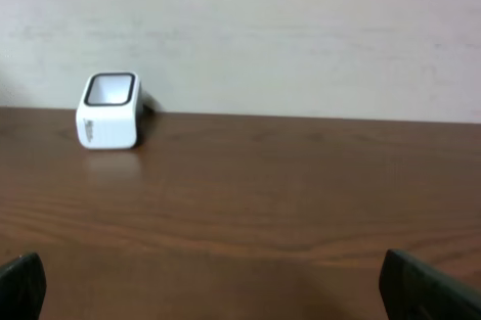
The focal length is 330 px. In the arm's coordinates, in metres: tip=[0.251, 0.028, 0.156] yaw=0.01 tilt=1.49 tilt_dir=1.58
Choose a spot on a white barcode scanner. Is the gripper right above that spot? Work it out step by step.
White barcode scanner: at (111, 107)
Where the gripper would land: below the image
Error right in the image ≈ -0.147 m
Error up in the image ≈ 0.388 m
Image right, in the arm's axes = (cos(yaw), sin(yaw)) = (cos(0.01), sin(0.01)) = (1.000, 0.010)
Image up, in the arm's axes = (-sin(yaw), cos(yaw)) = (-0.010, 1.000)
Move = error right × image right + error up × image up = -0.147 × (1.000, 0.010) + 0.388 × (-0.010, 1.000) = (-0.151, 0.387) m
New position = tip + move = (0.251, 0.028) + (-0.151, 0.387) = (0.100, 0.415) m
Distance to move = √((-0.151)² + 0.387²) = 0.415 m
Lined up (within 0.02 m)? 0.415 ≥ 0.02, so no
